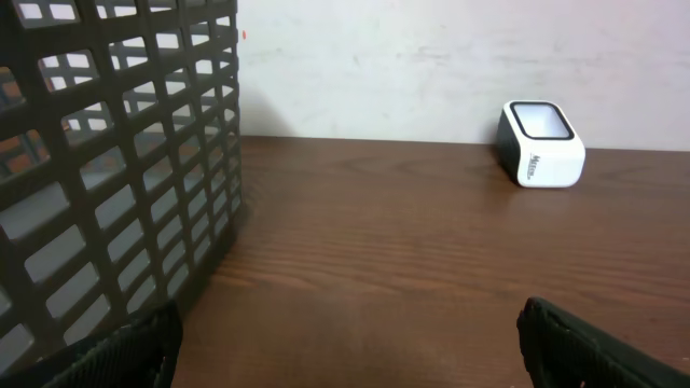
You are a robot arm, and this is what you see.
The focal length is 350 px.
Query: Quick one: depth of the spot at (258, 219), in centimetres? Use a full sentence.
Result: The camera sees the spot at (258, 219) at a depth of 41.3 cm.
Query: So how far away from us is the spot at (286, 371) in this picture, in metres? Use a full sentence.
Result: The spot at (286, 371) appears at a camera distance of 0.256 m.
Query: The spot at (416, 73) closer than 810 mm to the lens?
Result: yes
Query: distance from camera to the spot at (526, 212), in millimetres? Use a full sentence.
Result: The spot at (526, 212) lies at roughly 430 mm from the camera.
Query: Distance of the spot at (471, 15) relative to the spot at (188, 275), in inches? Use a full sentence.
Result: The direct distance between the spot at (188, 275) and the spot at (471, 15) works out to 19.3 in.
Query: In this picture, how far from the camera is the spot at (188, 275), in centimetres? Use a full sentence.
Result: The depth of the spot at (188, 275) is 27.1 cm.
